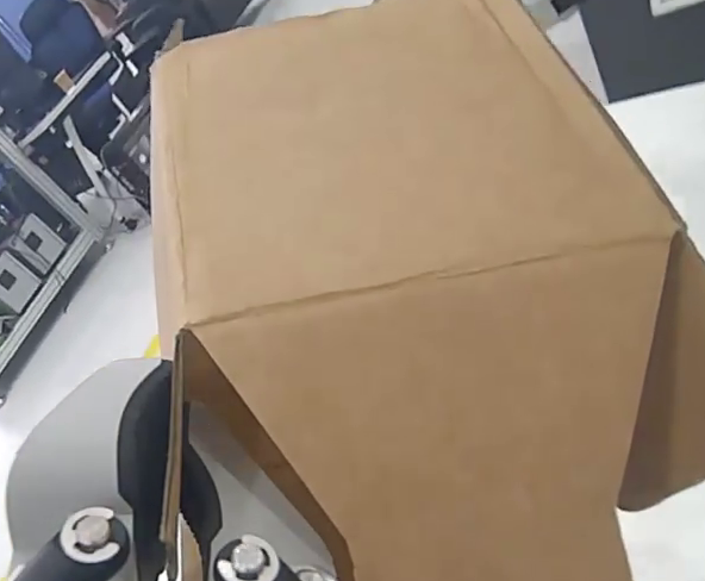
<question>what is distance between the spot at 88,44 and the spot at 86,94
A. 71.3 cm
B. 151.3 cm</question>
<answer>B.</answer>
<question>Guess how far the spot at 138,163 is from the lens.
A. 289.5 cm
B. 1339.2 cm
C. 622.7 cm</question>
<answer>A.</answer>
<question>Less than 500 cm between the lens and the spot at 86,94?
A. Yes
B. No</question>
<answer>A.</answer>
